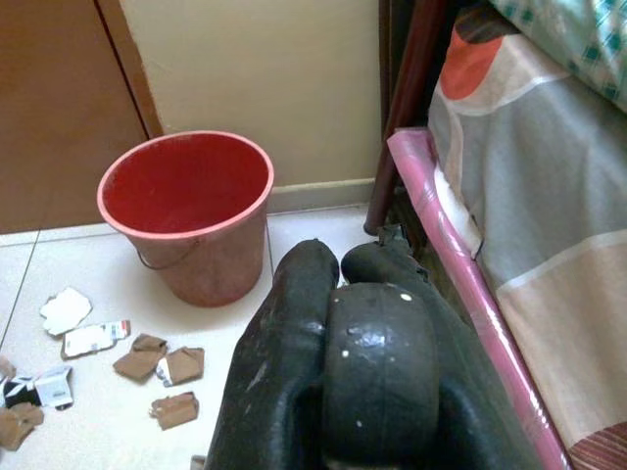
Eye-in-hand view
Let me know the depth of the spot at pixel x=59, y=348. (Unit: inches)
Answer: Maybe 31.3in.
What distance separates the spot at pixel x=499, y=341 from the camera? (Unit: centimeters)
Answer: 48.3cm or so.
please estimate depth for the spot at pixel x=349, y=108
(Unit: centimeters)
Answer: Approximately 84.6cm.
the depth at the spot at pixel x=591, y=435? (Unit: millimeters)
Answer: Its depth is about 378mm.
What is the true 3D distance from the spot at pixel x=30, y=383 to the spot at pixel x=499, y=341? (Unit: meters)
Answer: Around 0.802m, point to point.
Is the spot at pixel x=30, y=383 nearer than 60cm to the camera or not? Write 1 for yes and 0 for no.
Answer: 0
